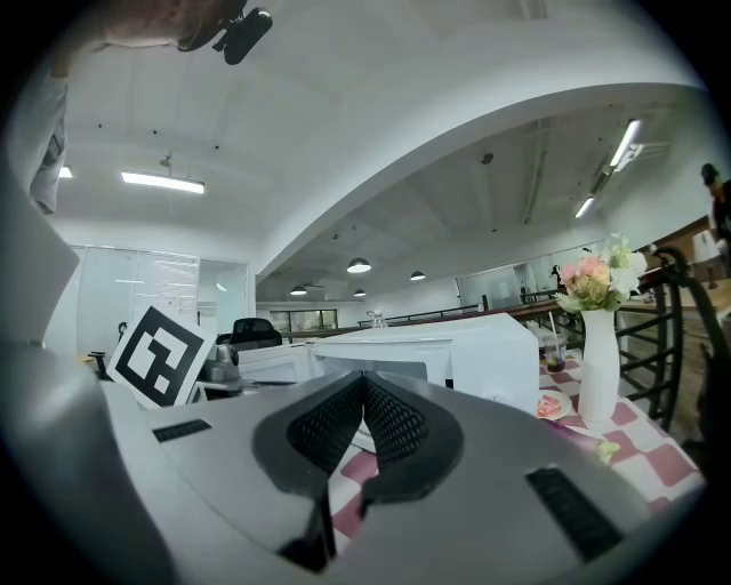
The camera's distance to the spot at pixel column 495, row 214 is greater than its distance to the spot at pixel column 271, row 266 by 0.40 meters.
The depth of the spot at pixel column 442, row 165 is 2.04 meters.
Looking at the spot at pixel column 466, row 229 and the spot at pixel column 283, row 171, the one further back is the spot at pixel column 466, row 229.
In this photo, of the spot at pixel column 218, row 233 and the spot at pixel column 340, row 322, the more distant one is the spot at pixel column 340, row 322.
